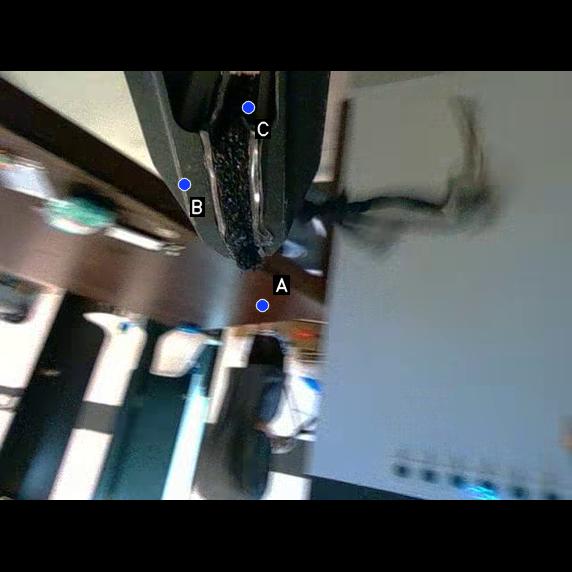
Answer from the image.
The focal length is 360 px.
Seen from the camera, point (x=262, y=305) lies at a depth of 37.5 inches.
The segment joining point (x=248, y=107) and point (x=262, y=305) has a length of 34.9 inches.
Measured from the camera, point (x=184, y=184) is 3.1 inches away.
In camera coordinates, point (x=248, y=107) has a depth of 2.8 inches.
